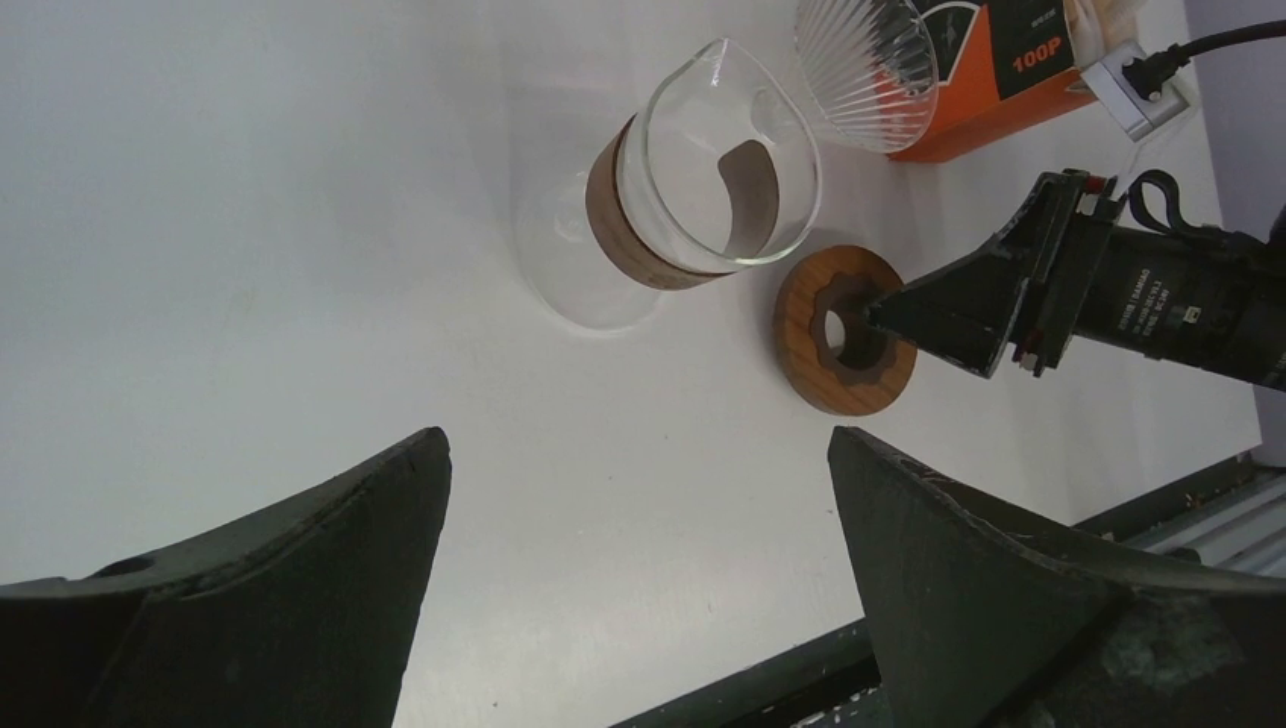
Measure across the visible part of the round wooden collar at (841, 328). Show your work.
True size ≈ 9.6 cm
Edge pixels: (825, 251), (860, 414)
Apparent size = sqrt((860 - 825)^2 + (414 - 251)^2) = 167 px
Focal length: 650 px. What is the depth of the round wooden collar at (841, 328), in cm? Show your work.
Distance from the camera = focal length * true size / apparent size = 650 * 9.6 / 167 = 37.4 cm
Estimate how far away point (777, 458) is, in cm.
37.9
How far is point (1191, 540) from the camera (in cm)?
54.5
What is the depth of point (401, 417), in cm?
29.5
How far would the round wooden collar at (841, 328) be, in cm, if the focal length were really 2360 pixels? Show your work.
Distance from the camera = focal length * true size / apparent size = 2360 * 9.6 / 167 = 135.7 cm
